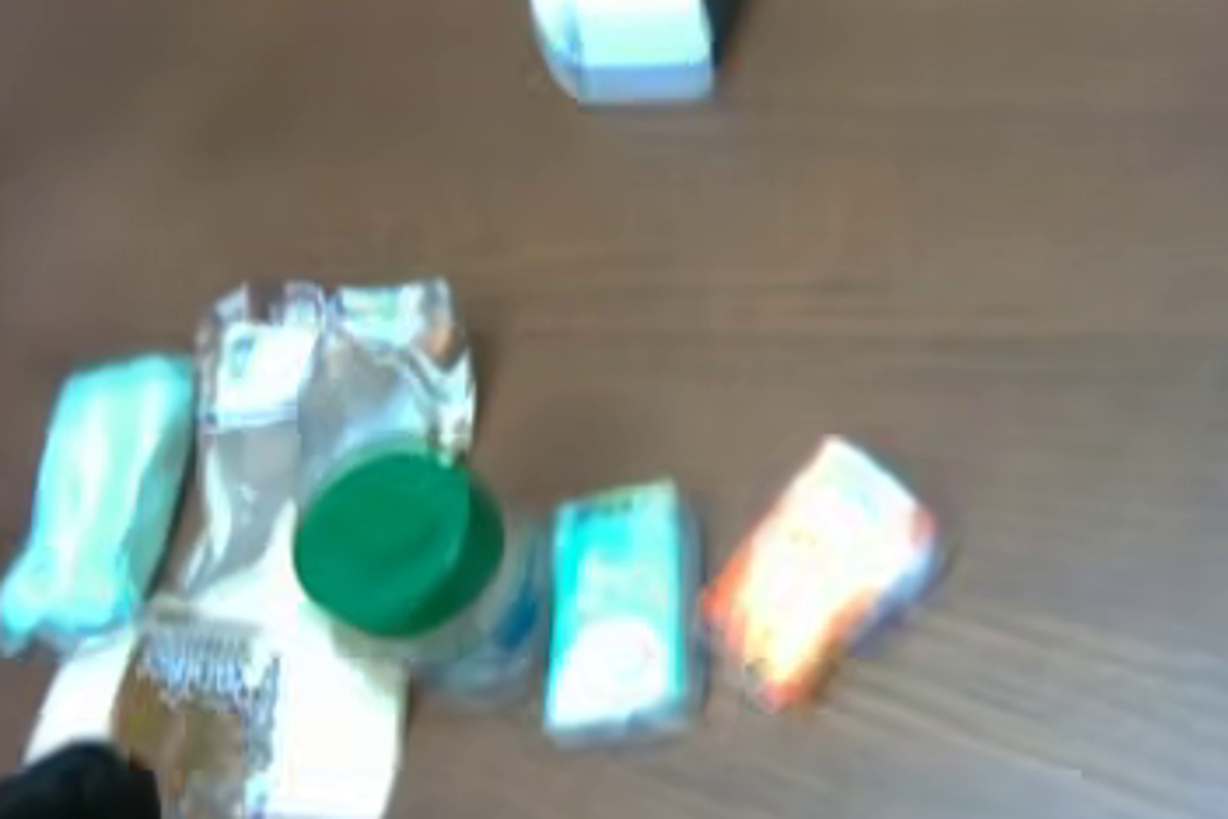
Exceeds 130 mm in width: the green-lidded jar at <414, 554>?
no
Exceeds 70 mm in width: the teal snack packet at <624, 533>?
no
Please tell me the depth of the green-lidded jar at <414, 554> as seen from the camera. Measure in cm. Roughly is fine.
About 35 cm from the camera.
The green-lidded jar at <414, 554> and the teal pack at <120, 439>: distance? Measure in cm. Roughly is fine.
They're about 23 cm apart.
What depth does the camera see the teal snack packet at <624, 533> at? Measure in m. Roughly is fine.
0.40 m or so.
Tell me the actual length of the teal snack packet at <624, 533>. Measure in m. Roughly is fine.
0.09 m end to end.
